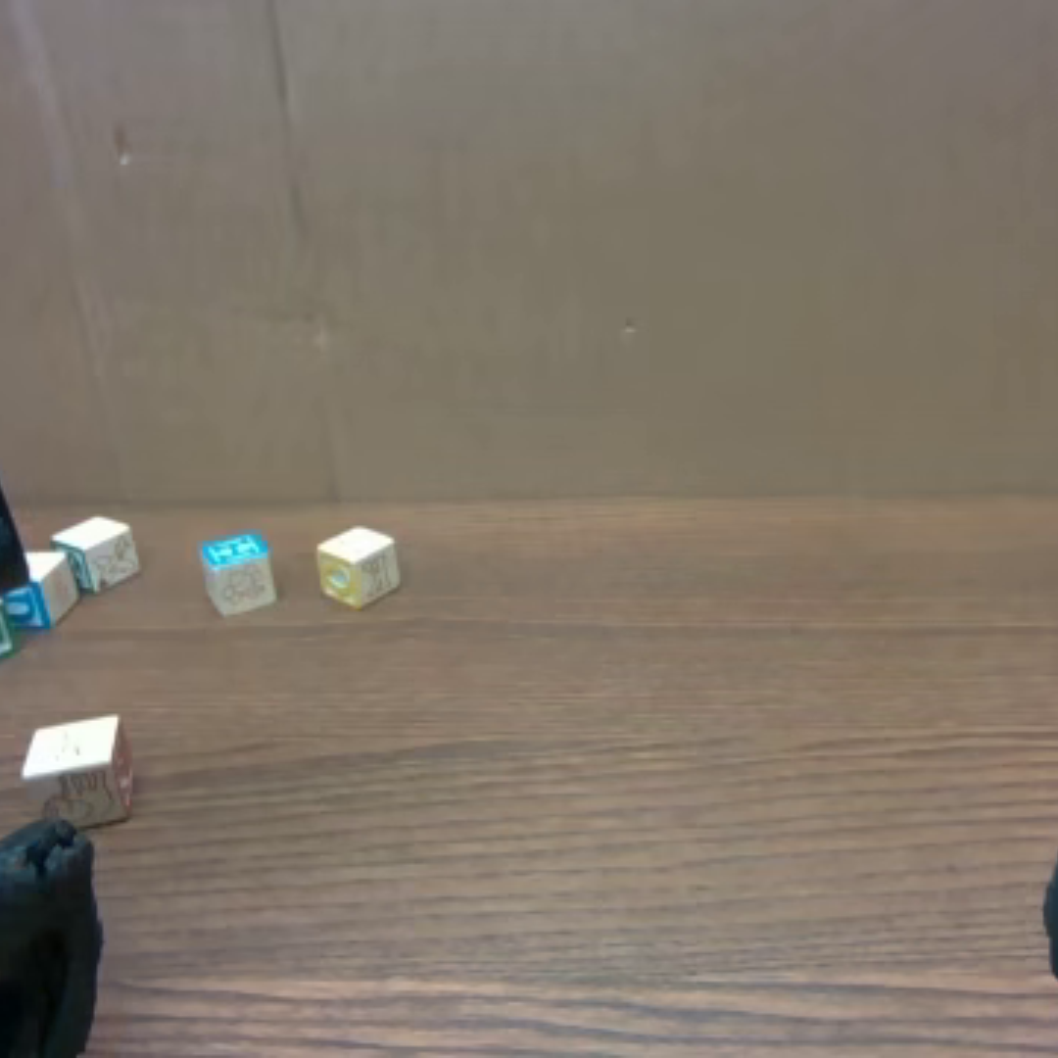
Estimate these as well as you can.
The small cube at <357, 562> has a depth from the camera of 501 mm.
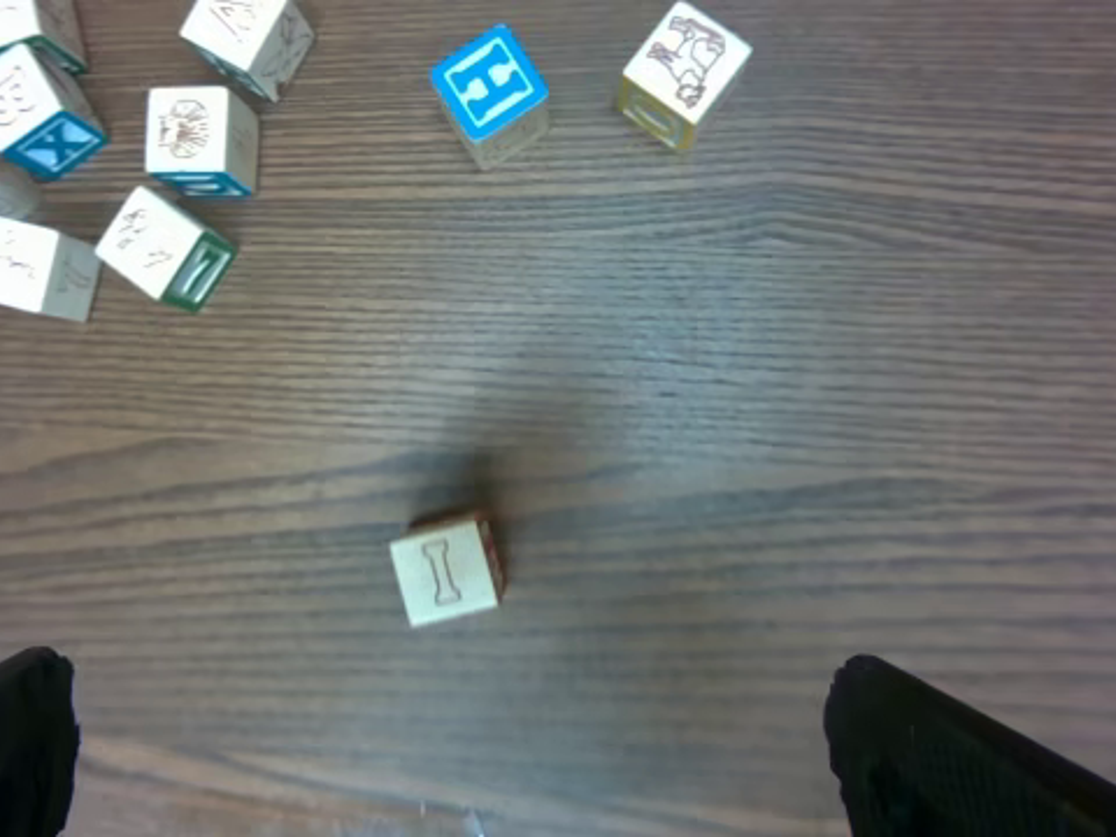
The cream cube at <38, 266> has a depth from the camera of 267 mm.
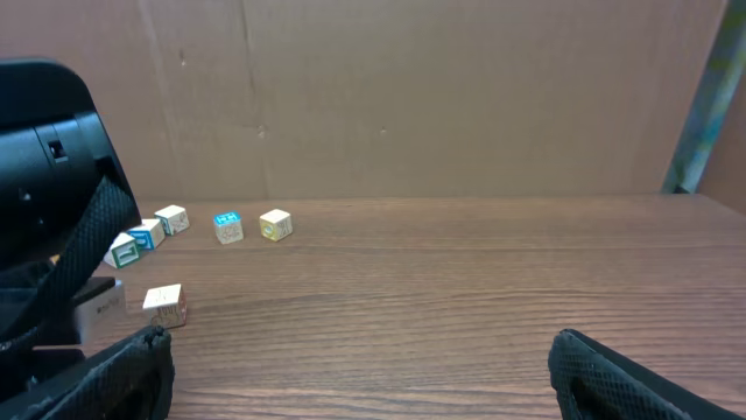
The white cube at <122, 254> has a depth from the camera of 457 mm.
